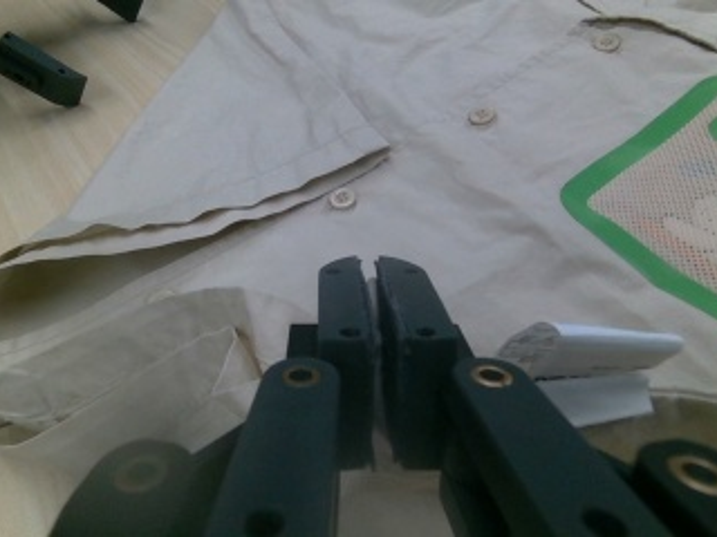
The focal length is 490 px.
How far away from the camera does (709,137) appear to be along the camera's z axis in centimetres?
19.3

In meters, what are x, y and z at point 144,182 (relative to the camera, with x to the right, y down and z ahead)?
(-0.093, -0.037, 0.205)

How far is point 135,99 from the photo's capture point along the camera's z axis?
252mm

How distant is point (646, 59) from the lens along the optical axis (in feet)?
0.725

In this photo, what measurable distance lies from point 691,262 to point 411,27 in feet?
0.572

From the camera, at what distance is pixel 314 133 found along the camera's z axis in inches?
8.15

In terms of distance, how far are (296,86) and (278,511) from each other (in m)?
0.217

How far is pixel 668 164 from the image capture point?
190mm

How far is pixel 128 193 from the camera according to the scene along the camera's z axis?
20.1 cm

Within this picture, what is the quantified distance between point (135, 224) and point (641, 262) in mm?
177

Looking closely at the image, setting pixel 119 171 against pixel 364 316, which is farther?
pixel 119 171

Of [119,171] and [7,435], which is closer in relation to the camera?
[7,435]

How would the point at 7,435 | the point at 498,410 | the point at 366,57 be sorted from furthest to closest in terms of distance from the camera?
the point at 366,57
the point at 7,435
the point at 498,410

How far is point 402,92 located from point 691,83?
0.119 metres

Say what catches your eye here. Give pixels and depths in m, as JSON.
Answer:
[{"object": "white tag", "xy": [588, 347], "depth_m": 0.093}]

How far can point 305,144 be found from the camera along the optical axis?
20.5cm

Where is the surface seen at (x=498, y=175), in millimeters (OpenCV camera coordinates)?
(54, -36, 192)

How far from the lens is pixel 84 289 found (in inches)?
6.86
